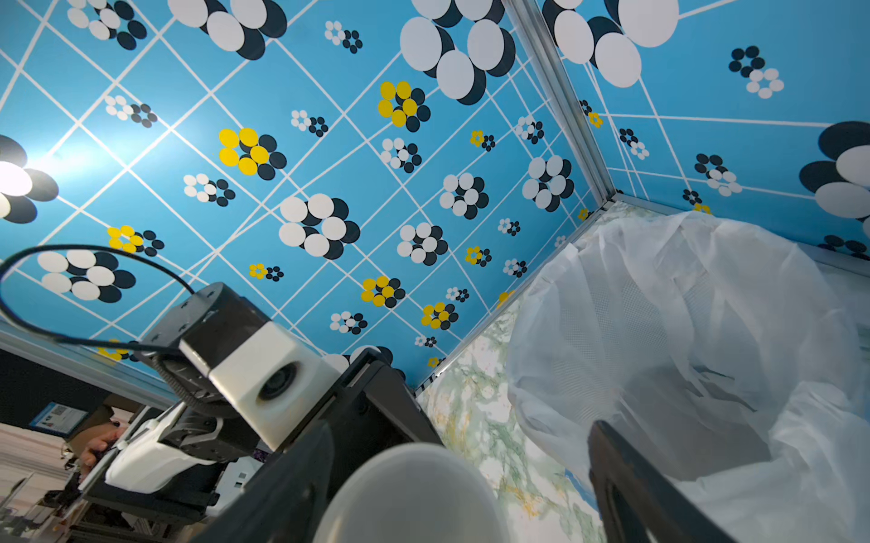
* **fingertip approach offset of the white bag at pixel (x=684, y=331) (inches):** 9.3
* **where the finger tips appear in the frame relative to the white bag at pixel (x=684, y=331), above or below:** below
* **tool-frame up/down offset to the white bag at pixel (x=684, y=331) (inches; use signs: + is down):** 5.6
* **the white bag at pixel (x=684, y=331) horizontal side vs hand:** right
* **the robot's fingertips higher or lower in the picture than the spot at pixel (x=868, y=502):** higher
